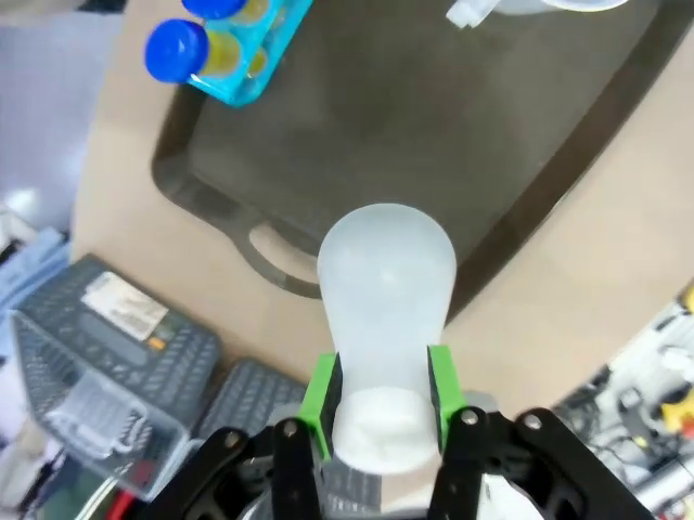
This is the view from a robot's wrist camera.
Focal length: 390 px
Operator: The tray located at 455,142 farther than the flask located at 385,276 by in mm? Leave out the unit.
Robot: 100
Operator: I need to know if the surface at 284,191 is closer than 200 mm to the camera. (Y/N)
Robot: N
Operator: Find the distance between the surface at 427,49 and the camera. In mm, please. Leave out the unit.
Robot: 241
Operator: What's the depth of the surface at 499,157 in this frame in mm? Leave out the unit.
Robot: 276
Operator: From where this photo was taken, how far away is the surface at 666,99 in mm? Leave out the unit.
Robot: 226
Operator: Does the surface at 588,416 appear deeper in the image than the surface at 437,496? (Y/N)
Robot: Y
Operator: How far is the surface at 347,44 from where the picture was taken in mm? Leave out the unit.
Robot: 246
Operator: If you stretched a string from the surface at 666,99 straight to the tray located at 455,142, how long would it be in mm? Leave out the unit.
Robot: 193
